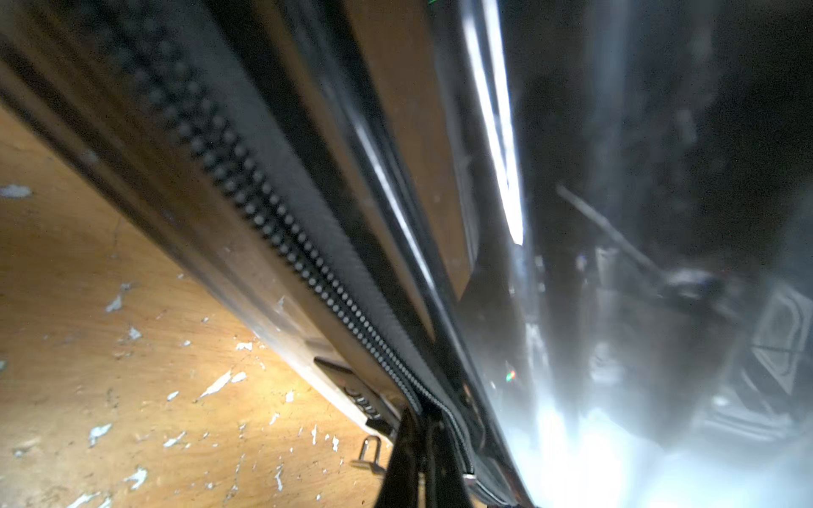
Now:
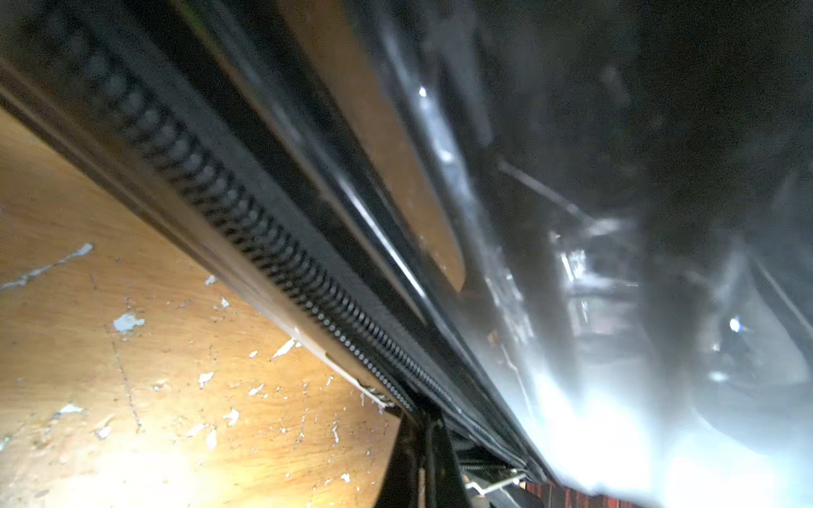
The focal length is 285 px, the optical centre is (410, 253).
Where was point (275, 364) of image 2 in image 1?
[203, 406]
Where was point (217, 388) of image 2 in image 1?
[116, 443]
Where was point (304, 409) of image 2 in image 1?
[239, 456]
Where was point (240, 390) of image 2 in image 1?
[151, 443]
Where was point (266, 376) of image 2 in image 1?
[189, 421]
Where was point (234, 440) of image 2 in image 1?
[139, 506]
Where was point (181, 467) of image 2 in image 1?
out of view
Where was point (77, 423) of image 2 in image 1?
out of view
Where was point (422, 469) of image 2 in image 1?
on the gripper
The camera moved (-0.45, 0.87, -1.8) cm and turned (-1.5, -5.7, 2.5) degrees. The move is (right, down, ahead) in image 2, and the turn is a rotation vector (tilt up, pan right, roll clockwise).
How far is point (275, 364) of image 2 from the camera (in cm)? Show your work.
Same point in image 1: (203, 406)
Lens distortion: small, but non-square pixels can throw off triangulation
Depth by eye ≈ 16.9 cm
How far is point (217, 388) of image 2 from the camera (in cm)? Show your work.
Same point in image 1: (116, 443)
Lens distortion: small, but non-square pixels can throw off triangulation
Depth by eye ≈ 14.5 cm
